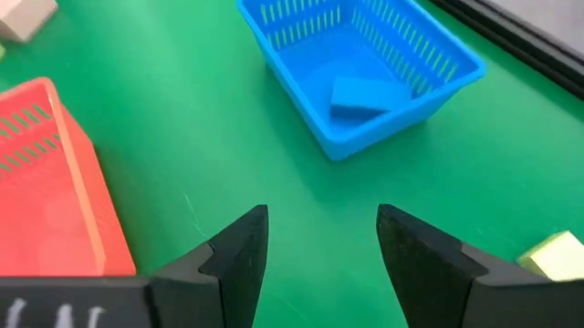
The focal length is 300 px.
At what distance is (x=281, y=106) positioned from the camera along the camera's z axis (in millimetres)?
246

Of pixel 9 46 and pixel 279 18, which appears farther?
pixel 9 46

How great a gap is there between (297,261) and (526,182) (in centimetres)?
16.6

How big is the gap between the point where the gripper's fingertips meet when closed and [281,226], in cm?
9.5

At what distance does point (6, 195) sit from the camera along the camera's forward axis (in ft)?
0.718

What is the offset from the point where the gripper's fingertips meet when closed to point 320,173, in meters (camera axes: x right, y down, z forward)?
(0.009, -0.013, 0.106)

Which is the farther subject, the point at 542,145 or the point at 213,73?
the point at 213,73

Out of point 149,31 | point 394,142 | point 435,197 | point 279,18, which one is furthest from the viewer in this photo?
point 149,31

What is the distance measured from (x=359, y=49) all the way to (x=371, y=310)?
0.211 metres

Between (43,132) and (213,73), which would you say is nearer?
(43,132)

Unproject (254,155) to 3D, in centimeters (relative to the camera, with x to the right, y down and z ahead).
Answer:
(-3.0, -0.8, 22.6)

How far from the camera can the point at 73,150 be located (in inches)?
6.64

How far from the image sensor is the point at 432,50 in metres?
0.206

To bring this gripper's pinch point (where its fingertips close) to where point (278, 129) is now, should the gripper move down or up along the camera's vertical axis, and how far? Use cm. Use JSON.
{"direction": "up", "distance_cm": 4.7}

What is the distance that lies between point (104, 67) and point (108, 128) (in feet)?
0.241

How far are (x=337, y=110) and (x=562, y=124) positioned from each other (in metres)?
0.169

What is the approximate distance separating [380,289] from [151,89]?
0.803ft

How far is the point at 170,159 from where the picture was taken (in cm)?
22.9

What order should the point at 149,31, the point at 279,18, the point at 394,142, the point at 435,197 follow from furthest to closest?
1. the point at 149,31
2. the point at 279,18
3. the point at 394,142
4. the point at 435,197

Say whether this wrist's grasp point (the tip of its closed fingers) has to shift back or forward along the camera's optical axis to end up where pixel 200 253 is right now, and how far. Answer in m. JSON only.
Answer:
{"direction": "back", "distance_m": 0.042}

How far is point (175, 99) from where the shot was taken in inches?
10.08

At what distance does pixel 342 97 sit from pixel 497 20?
161 millimetres

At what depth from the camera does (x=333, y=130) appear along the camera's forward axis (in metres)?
0.230

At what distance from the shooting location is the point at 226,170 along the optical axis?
0.728 feet

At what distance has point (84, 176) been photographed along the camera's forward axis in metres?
0.167

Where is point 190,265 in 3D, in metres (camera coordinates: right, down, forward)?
(-0.022, 0.021, 0.062)

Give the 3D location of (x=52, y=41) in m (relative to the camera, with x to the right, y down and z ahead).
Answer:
(-0.248, -0.128, 0.301)
